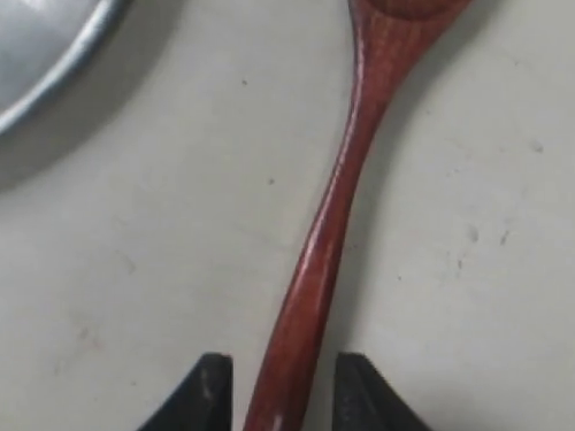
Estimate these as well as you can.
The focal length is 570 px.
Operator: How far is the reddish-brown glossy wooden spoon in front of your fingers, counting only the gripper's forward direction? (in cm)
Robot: 5.0 cm
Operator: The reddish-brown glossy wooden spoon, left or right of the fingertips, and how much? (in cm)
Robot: Right by 2.8 cm
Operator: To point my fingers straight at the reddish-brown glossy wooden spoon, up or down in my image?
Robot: Up
